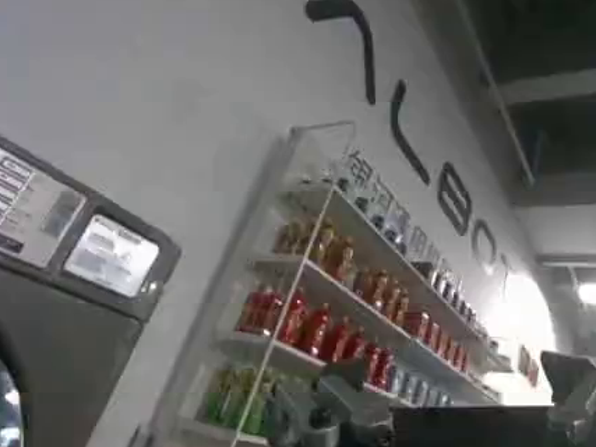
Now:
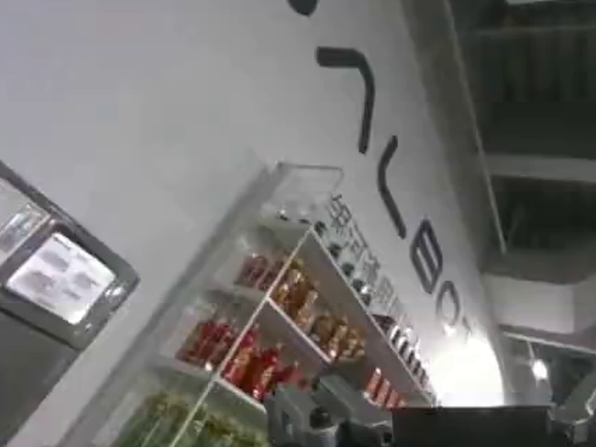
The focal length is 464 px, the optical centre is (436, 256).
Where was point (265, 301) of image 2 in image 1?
[305, 263]
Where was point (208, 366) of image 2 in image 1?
[266, 332]
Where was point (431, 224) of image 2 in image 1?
[454, 165]
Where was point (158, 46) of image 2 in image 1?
[149, 30]
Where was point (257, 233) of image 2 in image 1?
[285, 201]
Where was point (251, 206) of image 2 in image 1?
[274, 175]
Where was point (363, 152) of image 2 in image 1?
[372, 103]
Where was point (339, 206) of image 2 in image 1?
[359, 162]
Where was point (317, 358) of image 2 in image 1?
[365, 311]
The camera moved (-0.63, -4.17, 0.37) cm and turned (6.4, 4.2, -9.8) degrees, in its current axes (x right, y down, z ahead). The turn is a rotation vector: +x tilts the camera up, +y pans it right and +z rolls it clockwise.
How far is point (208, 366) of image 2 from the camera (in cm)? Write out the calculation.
In image 1: (266, 332)
Lens distortion: small
With the camera's turn undone = (266, 332) rotated by (-6.4, -4.2, 9.8) degrees = (206, 354)
Parallax in y = 354 - 366 = -12 px
Pixels from centre = 354 - 256 = 98 px
Depth = (focal length · move down - pixels from centre · move ahead) / parallax = (464 · (-4.17) - 98 · 0.37) / (-12) = (-1934.88 - 36.26) / (-12) = -1971.14 / (-12) = 164.3 cm
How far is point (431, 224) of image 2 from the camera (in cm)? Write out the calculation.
In image 1: (454, 165)
Lens distortion: small
With the camera's turn undone = (454, 165) rotated by (-6.4, -4.2, 9.8) degrees = (431, 219)
Parallax in y = 219 - 224 = -5 px, too small to triangulate
Depth by eye ≈ 382.1 cm
